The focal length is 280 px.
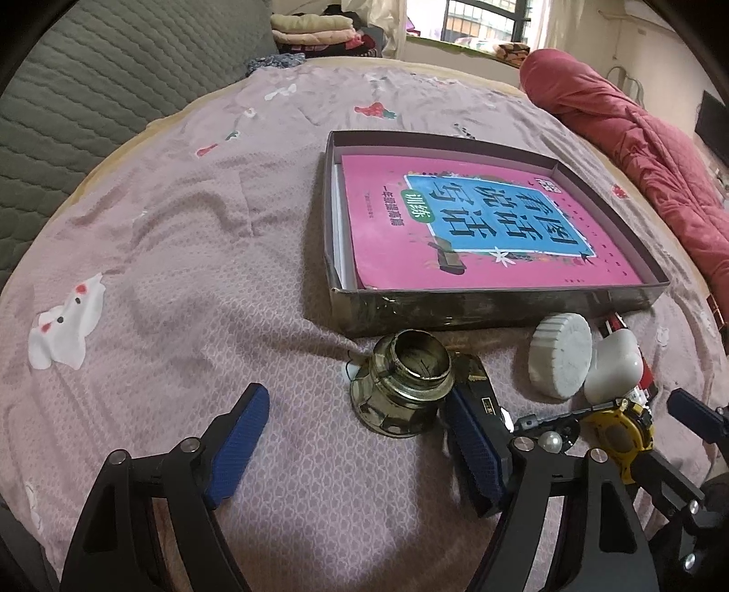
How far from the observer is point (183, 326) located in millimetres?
124

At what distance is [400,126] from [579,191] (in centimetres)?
26.6

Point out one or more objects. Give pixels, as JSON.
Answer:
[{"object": "small glass jar", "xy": [401, 387]}]

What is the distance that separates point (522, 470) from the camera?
61 millimetres

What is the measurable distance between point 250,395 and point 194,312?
6.0 centimetres

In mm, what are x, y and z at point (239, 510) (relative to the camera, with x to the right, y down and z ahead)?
(-48, 79, 83)

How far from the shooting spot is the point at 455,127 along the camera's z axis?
369 mm

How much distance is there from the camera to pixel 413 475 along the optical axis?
4.01 inches

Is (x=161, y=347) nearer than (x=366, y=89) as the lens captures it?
Yes

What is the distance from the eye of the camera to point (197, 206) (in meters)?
0.200

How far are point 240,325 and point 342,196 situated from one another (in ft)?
0.459

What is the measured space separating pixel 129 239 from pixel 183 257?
0.080 meters

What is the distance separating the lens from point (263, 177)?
9.15 inches

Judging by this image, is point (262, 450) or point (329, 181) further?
point (329, 181)

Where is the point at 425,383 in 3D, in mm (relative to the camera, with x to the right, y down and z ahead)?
(25, 27, 102)

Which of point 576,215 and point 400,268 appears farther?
point 576,215

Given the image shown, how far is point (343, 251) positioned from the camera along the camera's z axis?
170 mm

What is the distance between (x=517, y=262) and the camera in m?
0.175
